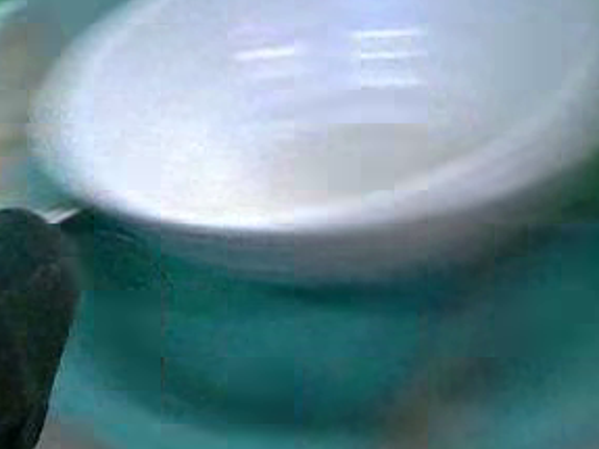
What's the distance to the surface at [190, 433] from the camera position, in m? 0.199
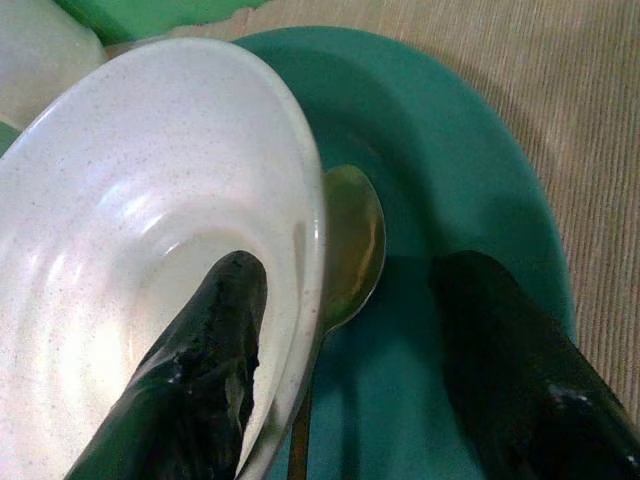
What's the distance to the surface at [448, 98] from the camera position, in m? 0.123
